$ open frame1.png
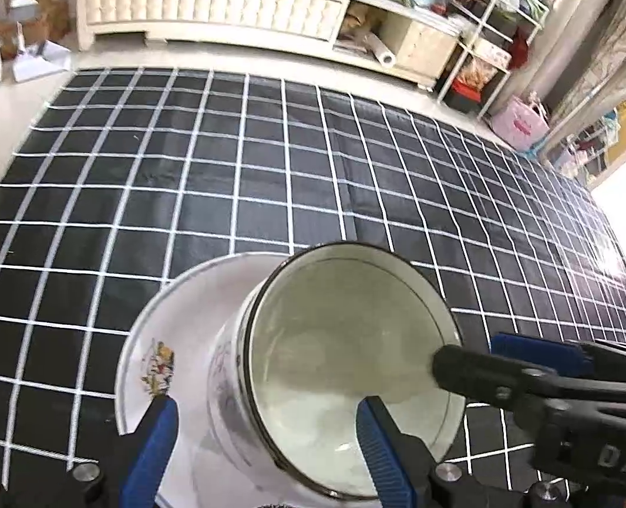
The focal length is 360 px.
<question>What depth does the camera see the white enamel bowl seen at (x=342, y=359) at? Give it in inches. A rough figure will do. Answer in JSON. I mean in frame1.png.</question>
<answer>{"value_in": 6}</answer>
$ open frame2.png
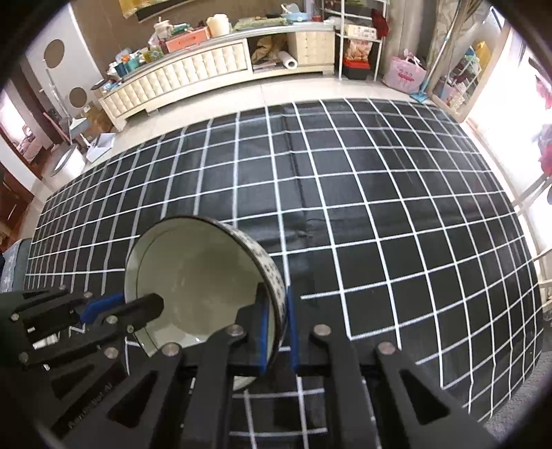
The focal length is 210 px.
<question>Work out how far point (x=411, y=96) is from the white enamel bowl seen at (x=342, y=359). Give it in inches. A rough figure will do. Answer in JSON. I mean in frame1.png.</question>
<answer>{"value_in": 70}</answer>
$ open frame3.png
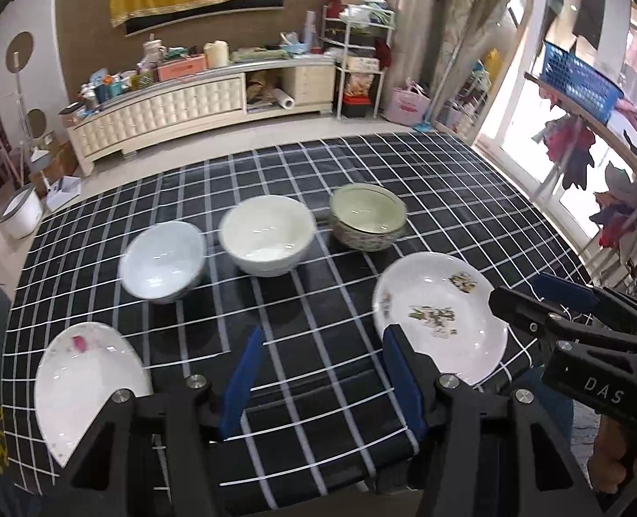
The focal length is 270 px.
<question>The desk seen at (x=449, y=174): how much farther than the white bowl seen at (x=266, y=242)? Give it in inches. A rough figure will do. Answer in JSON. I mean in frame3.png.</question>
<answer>{"value_in": 7}</answer>
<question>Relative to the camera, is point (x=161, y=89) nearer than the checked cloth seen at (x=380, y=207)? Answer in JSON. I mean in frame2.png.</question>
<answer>{"value": false}</answer>
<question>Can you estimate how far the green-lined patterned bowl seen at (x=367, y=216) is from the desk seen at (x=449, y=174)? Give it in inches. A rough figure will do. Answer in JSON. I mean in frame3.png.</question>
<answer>{"value_in": 11}</answer>
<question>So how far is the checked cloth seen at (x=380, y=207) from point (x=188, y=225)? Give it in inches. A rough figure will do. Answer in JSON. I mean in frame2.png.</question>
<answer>{"value_in": 8}</answer>
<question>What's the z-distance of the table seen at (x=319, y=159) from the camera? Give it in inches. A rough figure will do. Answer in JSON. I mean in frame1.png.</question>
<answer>{"value_in": 16}</answer>
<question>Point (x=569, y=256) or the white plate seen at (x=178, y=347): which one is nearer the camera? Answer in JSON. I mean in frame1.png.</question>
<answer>{"value": "white plate seen at (x=178, y=347)"}</answer>
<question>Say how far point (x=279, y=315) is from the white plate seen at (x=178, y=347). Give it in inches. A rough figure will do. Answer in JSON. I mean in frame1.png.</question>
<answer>{"value_in": 3}</answer>
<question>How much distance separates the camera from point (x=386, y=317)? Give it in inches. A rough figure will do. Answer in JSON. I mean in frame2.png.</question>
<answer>{"value_in": 7}</answer>
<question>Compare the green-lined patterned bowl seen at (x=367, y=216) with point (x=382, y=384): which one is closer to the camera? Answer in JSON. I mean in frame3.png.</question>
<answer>{"value": "point (x=382, y=384)"}</answer>
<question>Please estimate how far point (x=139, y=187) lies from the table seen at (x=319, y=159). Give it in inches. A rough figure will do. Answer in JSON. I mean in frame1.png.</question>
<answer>{"value_in": 8}</answer>
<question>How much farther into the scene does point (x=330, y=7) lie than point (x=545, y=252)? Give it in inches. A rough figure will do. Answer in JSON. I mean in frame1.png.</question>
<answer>{"value_in": 34}</answer>
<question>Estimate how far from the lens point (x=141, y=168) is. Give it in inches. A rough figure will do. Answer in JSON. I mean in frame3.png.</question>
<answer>{"value_in": 48}</answer>
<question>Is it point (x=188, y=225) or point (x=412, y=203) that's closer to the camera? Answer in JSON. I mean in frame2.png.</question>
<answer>{"value": "point (x=188, y=225)"}</answer>
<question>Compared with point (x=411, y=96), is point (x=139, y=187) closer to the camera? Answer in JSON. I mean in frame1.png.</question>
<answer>{"value": true}</answer>
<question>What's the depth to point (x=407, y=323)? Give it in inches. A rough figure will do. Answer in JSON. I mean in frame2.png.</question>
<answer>{"value_in": 7}</answer>
